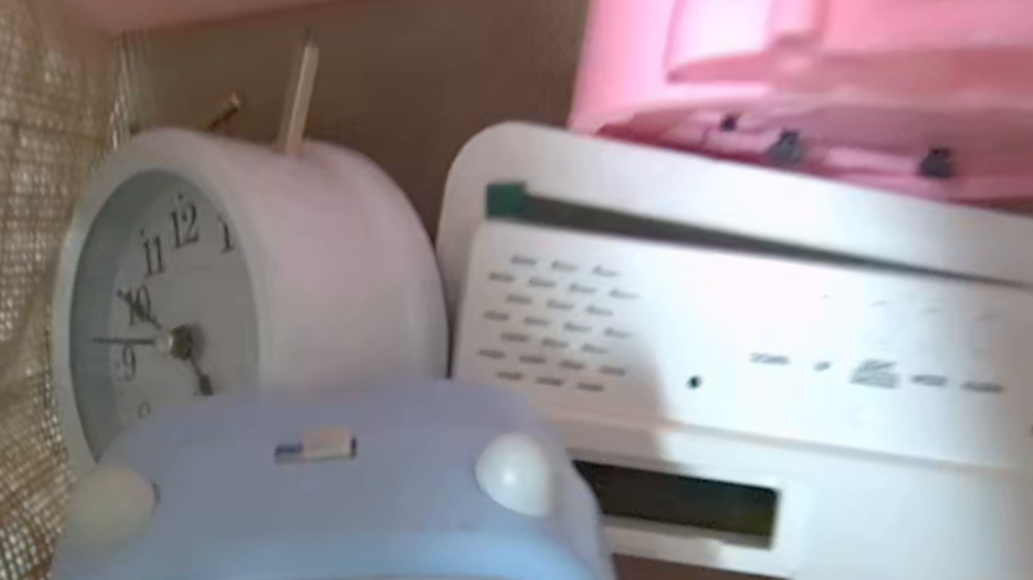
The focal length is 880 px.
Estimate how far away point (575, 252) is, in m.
0.168
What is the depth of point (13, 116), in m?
0.166
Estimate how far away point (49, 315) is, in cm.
18.4
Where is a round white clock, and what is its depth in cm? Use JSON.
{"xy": [250, 267], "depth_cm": 15.2}
